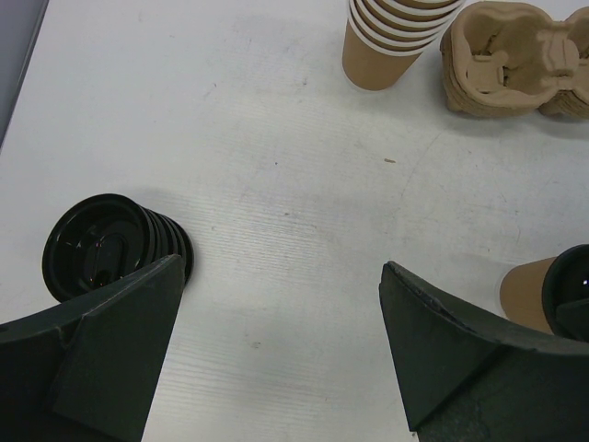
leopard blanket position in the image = not in frame
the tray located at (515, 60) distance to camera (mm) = 369
